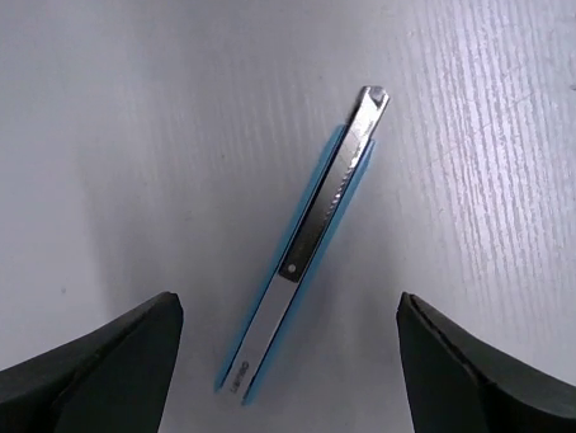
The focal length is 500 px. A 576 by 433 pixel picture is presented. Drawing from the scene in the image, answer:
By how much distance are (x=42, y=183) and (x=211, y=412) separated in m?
0.126

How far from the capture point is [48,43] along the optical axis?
0.711 ft

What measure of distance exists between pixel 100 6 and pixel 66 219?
90mm

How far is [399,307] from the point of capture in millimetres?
192

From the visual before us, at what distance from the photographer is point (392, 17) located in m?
0.189

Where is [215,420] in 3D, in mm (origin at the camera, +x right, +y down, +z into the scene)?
(-33, 92, 219)

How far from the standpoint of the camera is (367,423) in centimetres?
20.6

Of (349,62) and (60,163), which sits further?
(60,163)

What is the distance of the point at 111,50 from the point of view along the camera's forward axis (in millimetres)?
212

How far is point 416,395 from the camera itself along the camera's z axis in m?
0.126

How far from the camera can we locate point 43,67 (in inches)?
8.60

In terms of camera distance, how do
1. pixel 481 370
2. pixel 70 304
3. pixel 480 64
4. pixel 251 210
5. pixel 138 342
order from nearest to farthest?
pixel 481 370, pixel 138 342, pixel 480 64, pixel 251 210, pixel 70 304

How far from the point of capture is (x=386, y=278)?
0.199 metres

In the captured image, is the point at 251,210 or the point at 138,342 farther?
the point at 251,210

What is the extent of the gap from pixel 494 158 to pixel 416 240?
0.140ft

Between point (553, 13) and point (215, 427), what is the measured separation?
8.50 inches

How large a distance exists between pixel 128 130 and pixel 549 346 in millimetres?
193

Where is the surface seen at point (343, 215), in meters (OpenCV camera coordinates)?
(0.022, 0.000, 0.199)

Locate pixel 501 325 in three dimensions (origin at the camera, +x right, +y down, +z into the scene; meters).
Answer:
(0.085, 0.043, 0.192)

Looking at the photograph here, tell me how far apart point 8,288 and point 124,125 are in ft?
0.317

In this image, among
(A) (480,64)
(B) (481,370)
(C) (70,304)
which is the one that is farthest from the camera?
(C) (70,304)

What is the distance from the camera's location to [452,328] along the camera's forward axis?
0.370ft

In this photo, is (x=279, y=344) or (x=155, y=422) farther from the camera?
(x=279, y=344)
